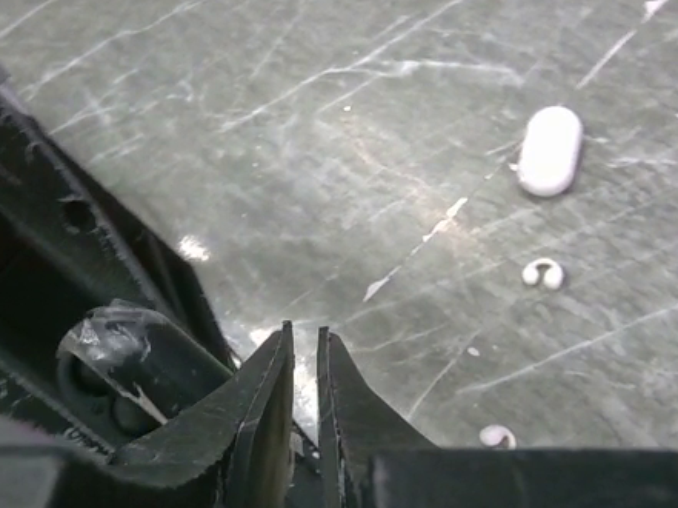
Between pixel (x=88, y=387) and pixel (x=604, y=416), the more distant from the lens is pixel (x=604, y=416).
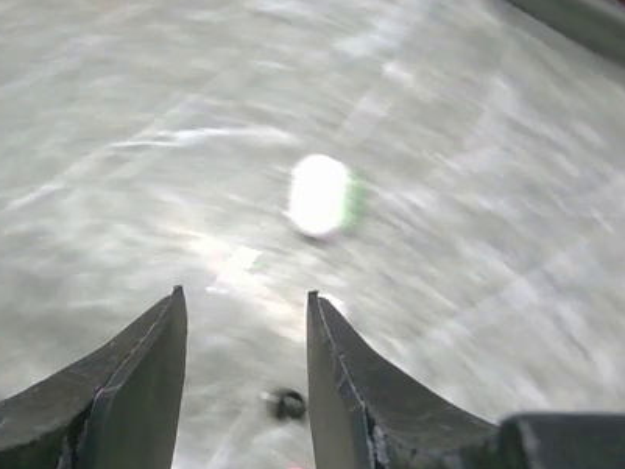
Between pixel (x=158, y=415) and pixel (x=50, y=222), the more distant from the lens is pixel (x=50, y=222).
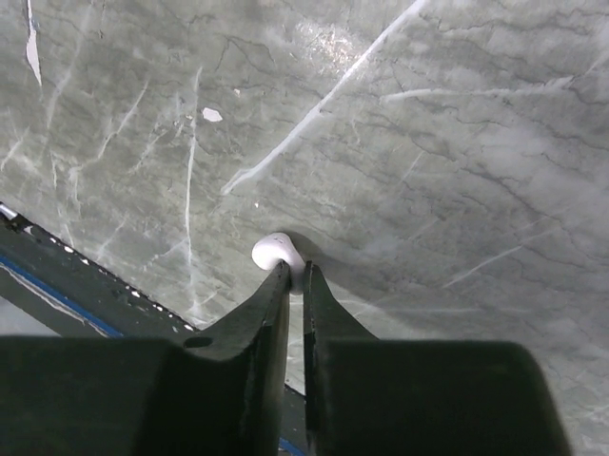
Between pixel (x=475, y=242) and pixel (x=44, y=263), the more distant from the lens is pixel (x=44, y=263).
